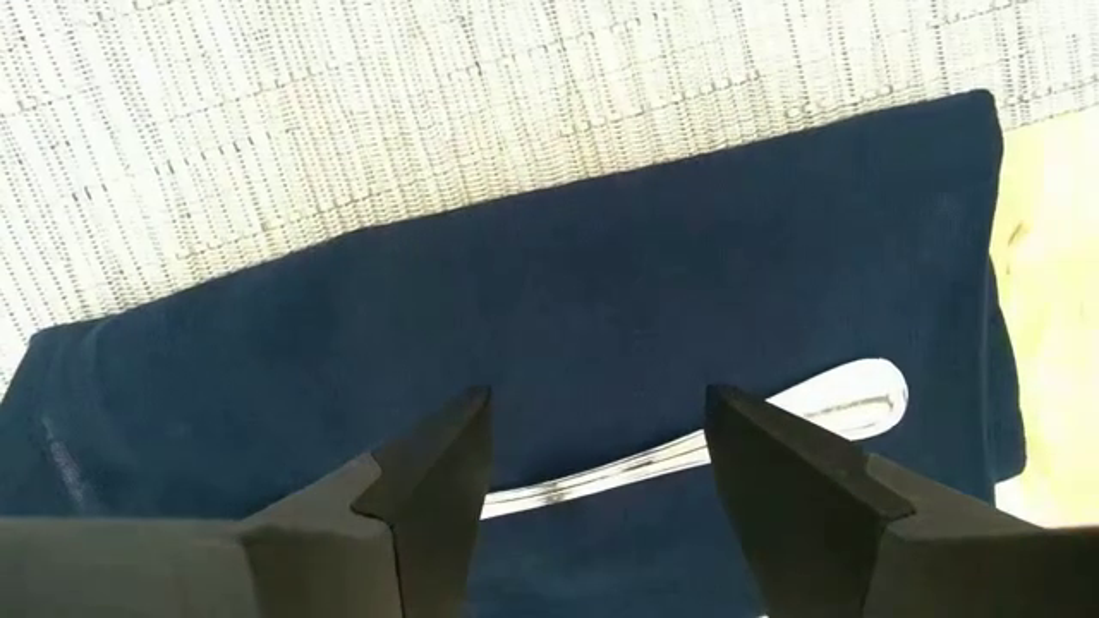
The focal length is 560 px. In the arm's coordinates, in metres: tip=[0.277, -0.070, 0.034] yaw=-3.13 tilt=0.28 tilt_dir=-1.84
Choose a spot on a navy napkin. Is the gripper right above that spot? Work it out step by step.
Navy napkin: at (514, 327)
Spot straight below the gripper: (584, 380)
Gap right in the image ≈ -0.018 m
Gap up in the image ≈ 0.014 m
Image right, in the arm's axes = (cos(yaw), sin(yaw)) = (cos(-3.13), sin(-3.13)) = (-1.000, -0.012)
Image up, in the arm's axes = (-sin(yaw), cos(yaw)) = (0.012, -1.000)
Move = gap right × image right + gap up × image up = -0.018 × (-1.000, -0.012) + 0.014 × (0.012, -1.000) = (0.018, -0.014) m
Target = tip + move = (0.277, -0.070) + (0.018, -0.014) = (0.295, -0.084) m
Distance to move = √(0.018² + (-0.014)²) = 0.023 m
Lined up (within 0.02 m)? 0.023 ≥ 0.02, so no
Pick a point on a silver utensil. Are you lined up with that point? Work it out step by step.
Silver utensil: at (680, 454)
Spot straight below the gripper: (584, 380)
Gap right in the image ≈ 0.026 m
Gap up in the image ≈ -0.020 m
Image right, in the arm's axes = (cos(yaw), sin(yaw)) = (cos(-3.13), sin(-3.13)) = (-1.000, -0.012)
Image up, in the arm's axes = (-sin(yaw), cos(yaw)) = (0.012, -1.000)
Move = gap right × image right + gap up × image up = 0.026 × (-1.000, -0.012) + (-0.020) × (0.012, -1.000) = (-0.026, 0.020) m
Target = tip + move = (0.277, -0.070) + (-0.026, 0.020) = (0.251, -0.050) m
Distance to move = √((-0.026)² + 0.020²) = 0.033 m
Lined up (within 0.02 m)? 0.033 ≥ 0.02, so no
